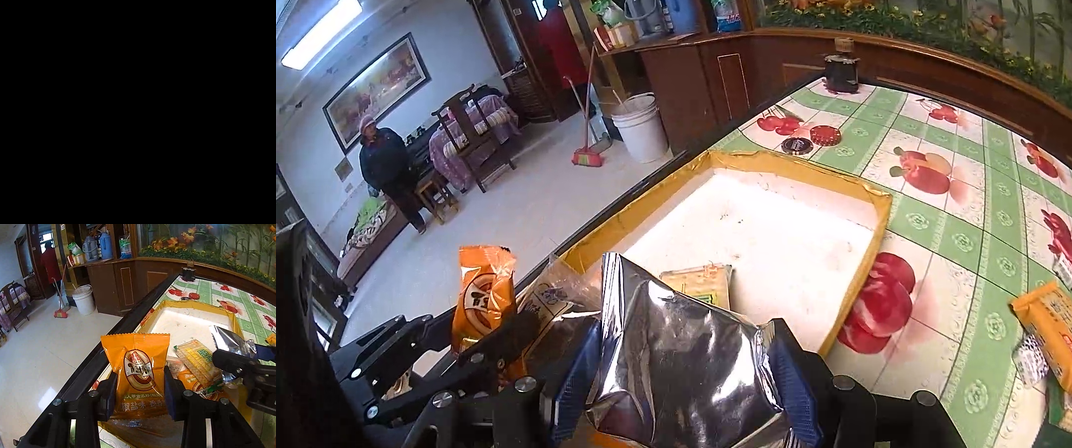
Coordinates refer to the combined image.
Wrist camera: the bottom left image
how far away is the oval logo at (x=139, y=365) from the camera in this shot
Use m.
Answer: 0.103
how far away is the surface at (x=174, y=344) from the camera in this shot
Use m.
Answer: 0.235
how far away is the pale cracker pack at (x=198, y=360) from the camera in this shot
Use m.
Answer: 0.168
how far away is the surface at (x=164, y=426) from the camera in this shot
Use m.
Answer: 0.128
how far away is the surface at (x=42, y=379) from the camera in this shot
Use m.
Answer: 0.990
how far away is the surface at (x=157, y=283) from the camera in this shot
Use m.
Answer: 1.286
